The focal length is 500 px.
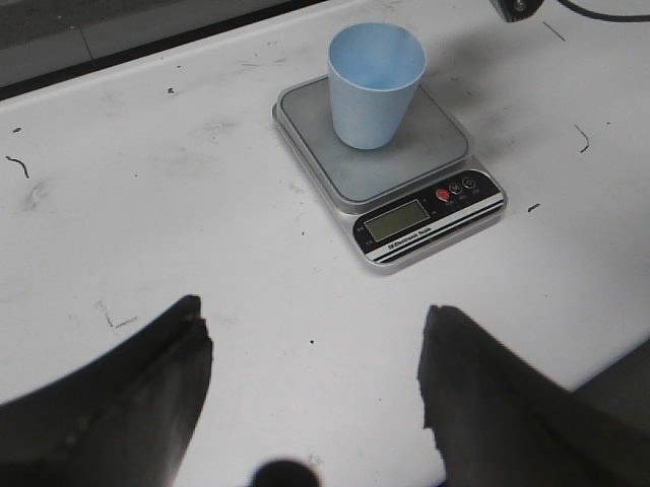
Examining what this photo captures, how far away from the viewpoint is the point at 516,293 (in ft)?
1.359

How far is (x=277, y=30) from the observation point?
0.574 meters

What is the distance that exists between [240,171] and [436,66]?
0.255 m

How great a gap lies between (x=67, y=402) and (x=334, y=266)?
350 mm

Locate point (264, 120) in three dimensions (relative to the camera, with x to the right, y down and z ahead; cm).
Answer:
(-6.2, -10.1, 50.1)

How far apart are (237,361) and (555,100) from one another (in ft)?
1.383

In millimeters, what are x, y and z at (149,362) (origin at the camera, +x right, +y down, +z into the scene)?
(-30, 24, 85)

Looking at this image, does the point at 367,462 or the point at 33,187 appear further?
the point at 33,187

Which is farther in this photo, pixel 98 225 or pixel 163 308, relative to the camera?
pixel 98 225

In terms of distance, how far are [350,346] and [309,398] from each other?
0.050 metres

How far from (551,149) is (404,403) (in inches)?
11.69

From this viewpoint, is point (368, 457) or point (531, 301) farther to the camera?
point (531, 301)

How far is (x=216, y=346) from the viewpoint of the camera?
37.8cm

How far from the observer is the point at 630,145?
1.664ft

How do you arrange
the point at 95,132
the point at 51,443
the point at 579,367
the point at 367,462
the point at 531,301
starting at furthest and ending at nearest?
the point at 95,132 > the point at 531,301 > the point at 579,367 > the point at 367,462 > the point at 51,443

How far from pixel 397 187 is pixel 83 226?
0.269 metres

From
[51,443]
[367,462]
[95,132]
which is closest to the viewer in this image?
[51,443]

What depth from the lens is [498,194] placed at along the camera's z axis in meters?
0.442

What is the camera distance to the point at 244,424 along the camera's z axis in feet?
1.150

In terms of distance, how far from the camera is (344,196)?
413 mm

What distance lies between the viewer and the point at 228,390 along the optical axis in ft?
1.188

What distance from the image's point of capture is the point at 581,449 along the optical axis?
6.5 cm

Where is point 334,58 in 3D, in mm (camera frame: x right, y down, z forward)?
(7, -129, 396)
